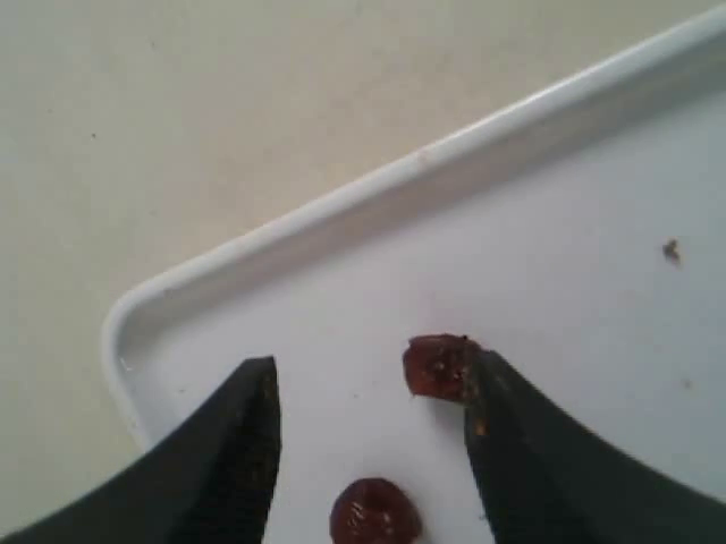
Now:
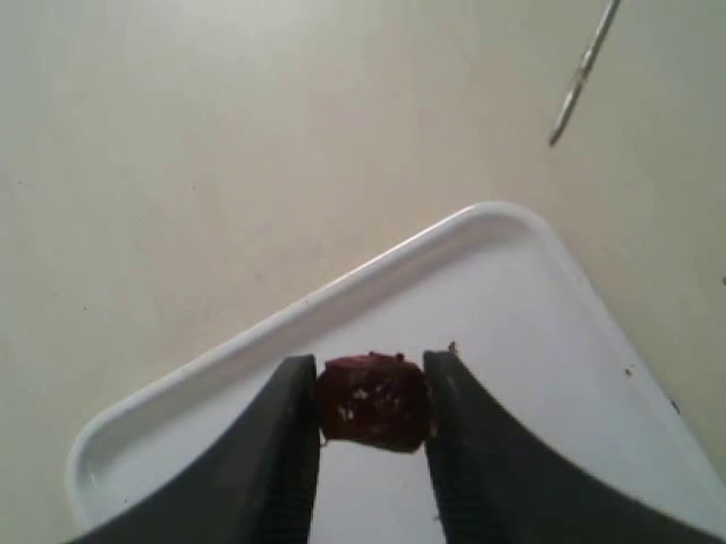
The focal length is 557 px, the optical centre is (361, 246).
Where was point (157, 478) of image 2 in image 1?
[213, 373]
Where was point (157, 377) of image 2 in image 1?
[202, 248]
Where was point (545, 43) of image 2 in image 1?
out of view
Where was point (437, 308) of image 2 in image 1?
[643, 184]
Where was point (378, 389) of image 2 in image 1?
moved
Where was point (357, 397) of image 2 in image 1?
moved
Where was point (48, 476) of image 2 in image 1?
[83, 352]
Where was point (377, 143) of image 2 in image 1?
out of view
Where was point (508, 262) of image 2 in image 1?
out of view
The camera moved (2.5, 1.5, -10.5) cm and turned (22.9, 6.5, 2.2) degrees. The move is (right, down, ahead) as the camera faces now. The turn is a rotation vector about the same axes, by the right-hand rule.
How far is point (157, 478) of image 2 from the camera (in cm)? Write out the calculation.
Same point in image 1: (213, 373)
Lens distortion: small
Corrected for the turn = (213, 373) rotated by (-22.9, -6.5, -2.2) degrees = (114, 669)
Shift in y = 669 - 478 = 191 px
Pixels from centre = 669 - 246 = 423 px
Depth = (focal length * move down - pixels from centre * move ahead) / shift = (557 * 1.5 - 423 * (-10.5)) / 191 = (835.5 - (-4441.5)) / 191 = 5277 / 191 = 27.6 cm
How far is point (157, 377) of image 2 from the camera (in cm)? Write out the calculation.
Same point in image 1: (202, 248)
Lens distortion: small
Corrected for the turn = (202, 248) rotated by (-22.9, -6.5, -2.2) degrees = (117, 498)
Shift in y = 498 - 377 = 121 px
Pixels from centre = 498 - 246 = 252 px
Depth = (focal length * move down - pixels from centre * move ahead) / shift = (557 * 1.5 - 252 * (-10.5)) / 121 = (835.5 - (-2646)) / 121 = 3481.5 / 121 = 28.8 cm
